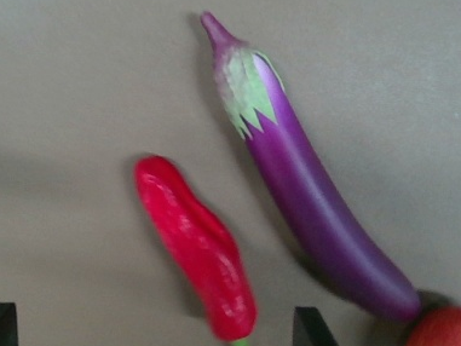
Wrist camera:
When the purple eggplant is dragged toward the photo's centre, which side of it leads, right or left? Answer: Left
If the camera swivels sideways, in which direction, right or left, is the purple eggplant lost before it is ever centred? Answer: Left
